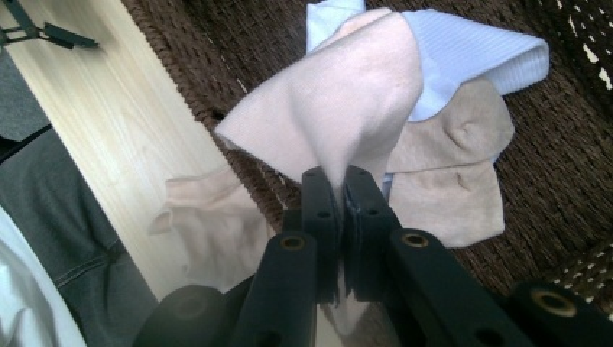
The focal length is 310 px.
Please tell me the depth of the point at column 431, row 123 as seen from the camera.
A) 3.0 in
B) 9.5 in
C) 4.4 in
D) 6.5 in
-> B
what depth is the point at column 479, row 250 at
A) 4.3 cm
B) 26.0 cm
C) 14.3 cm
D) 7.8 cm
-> B
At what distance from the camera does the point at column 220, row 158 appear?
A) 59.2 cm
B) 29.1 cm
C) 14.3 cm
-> B
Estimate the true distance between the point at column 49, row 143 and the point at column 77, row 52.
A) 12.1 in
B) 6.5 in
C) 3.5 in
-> B
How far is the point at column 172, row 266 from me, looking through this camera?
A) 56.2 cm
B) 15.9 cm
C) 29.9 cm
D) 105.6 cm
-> C
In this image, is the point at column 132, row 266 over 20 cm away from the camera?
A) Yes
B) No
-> A
